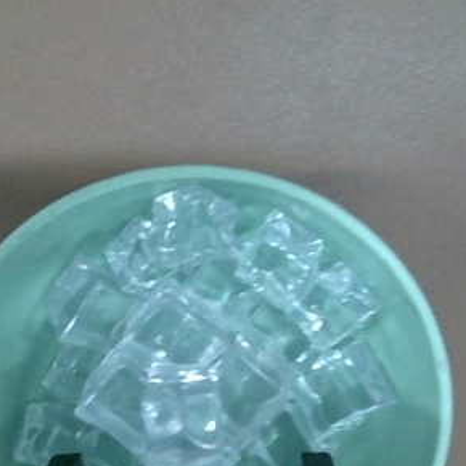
**Question:** Measure the width of the ice at pixel 336,306 from the image. Give it in inches. Number only.
**Answer:** 0.9

